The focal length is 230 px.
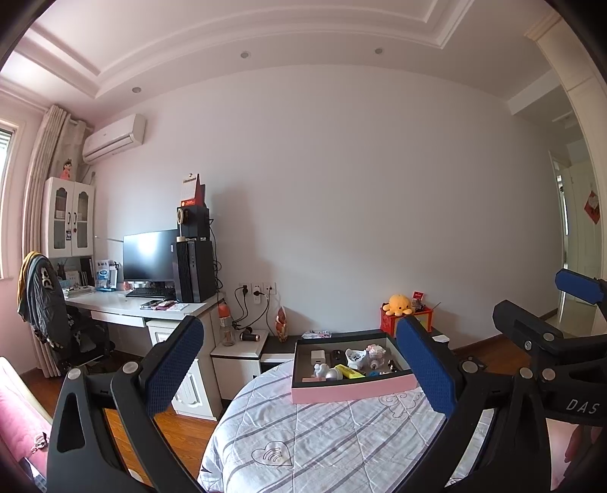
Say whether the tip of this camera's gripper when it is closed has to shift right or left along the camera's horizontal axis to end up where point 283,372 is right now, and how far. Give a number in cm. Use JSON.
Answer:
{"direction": "left", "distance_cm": 3.8}

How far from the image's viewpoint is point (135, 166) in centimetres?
166.5

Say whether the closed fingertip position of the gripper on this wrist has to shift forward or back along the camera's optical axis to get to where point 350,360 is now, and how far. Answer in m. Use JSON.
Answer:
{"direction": "forward", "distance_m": 0.414}

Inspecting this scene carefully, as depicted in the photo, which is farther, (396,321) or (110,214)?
(110,214)

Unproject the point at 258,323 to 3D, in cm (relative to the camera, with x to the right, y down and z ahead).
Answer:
(-28.2, 52.8, 160.6)

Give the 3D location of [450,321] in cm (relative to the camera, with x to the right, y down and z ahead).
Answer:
(126.4, 59.8, 157.5)

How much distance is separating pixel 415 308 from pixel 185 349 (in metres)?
1.70

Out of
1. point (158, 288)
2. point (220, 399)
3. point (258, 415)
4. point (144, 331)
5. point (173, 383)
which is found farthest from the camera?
point (144, 331)

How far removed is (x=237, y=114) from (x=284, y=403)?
6.299 ft

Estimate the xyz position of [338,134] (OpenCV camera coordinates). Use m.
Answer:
(0.302, -0.870, 1.596)

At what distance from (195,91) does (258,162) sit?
3.420 feet

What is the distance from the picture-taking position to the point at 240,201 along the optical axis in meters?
1.62

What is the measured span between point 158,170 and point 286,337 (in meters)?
1.70

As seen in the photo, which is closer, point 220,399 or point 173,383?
point 173,383

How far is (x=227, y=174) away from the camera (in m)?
1.62

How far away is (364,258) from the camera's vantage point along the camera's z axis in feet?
5.23

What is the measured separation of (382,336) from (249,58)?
84.21 inches

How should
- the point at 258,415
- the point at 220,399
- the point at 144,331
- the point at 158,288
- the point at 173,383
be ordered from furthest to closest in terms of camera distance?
the point at 144,331, the point at 158,288, the point at 220,399, the point at 258,415, the point at 173,383

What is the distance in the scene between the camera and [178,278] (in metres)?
1.27

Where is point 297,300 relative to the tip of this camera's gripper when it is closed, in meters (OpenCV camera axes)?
(-0.001, 0.321, 1.481)

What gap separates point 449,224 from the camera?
157.1 cm

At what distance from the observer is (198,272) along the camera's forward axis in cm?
130.2

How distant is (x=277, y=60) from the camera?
1.52 m

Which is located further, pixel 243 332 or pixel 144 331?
pixel 144 331

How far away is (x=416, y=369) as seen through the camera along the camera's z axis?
0.284 ft

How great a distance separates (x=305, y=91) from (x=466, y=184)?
156.3 cm

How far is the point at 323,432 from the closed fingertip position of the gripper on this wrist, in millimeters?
362
